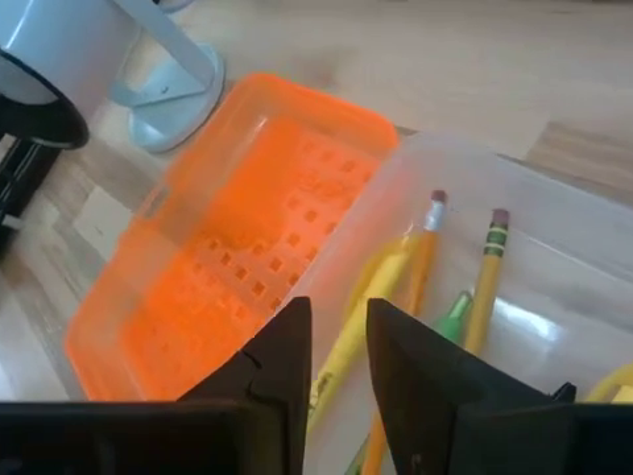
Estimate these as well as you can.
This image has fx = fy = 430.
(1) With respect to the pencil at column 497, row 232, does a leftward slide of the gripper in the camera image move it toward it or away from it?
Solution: away from it
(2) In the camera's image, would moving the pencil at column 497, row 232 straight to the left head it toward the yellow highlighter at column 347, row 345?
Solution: yes
